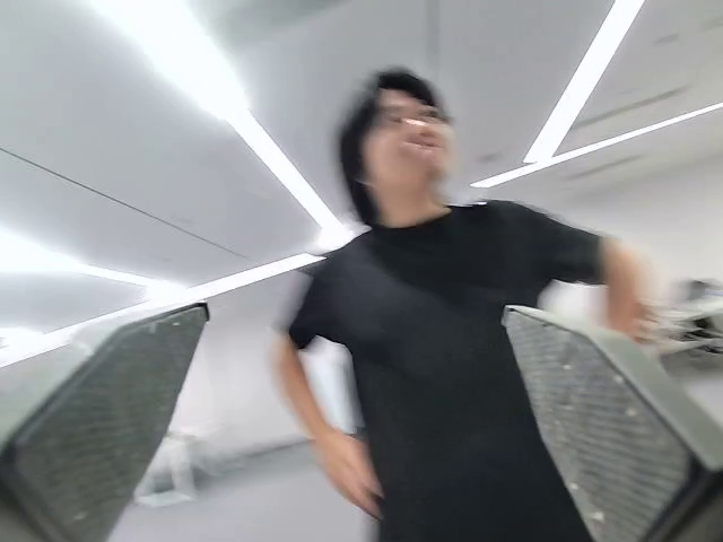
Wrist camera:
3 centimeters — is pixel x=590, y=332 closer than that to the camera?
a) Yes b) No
b)
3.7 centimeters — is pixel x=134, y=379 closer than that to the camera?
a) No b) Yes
a)
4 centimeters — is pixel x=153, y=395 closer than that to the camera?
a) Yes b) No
b)
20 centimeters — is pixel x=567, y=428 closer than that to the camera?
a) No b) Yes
b)
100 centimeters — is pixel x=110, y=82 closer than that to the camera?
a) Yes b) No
b)
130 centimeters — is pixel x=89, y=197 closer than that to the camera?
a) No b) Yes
a)
